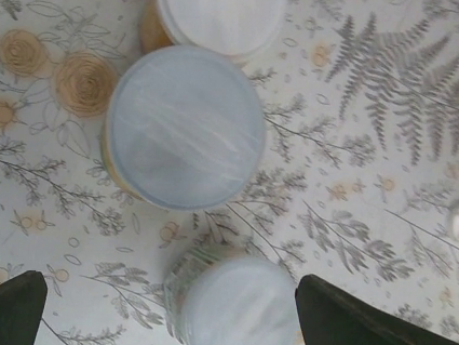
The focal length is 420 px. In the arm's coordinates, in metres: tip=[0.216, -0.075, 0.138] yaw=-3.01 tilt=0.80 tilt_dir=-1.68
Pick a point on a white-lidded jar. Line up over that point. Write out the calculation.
White-lidded jar: pixel (228, 11)
Where the gripper would land: (122, 240)
Error right in the image: about 0.042 m
Error up in the image: about 0.119 m
Image right, in the arm's axes = (cos(yaw), sin(yaw)) = (cos(-3.01), sin(-3.01)) = (-0.991, -0.131)
Image up, in the arm's axes = (-sin(yaw), cos(yaw)) = (0.131, -0.991)
Move = error right * image right + error up * image up = 0.042 * (-0.991, -0.131) + 0.119 * (0.131, -0.991) = (-0.026, -0.123) m
Goal = tip + move = (0.216, -0.075) + (-0.026, -0.123) = (0.190, -0.198) m
Distance to move = sqrt((-0.026)^2 + (-0.123)^2) = 0.126 m
Lined up before the move (within 0.02 m)? 0.126 >= 0.02, so no
